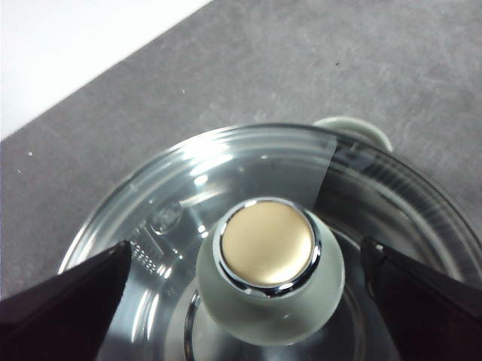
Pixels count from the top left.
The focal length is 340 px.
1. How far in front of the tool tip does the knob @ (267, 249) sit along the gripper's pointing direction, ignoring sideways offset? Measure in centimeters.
1.0 cm or so.
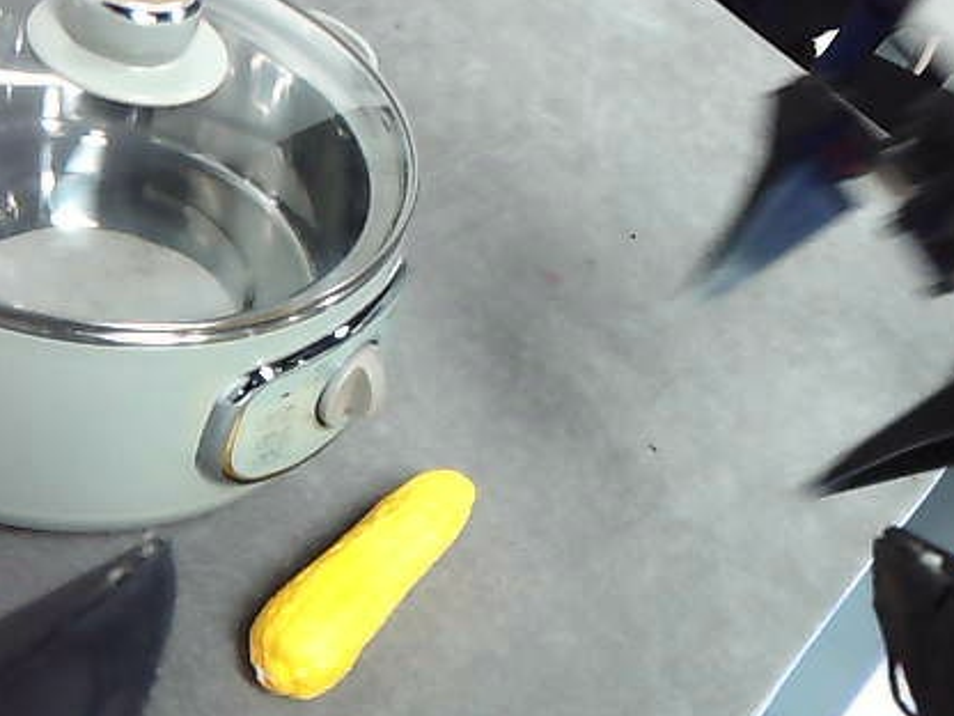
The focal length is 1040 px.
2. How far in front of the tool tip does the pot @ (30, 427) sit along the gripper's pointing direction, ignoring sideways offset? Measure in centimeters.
21.3 cm or so.
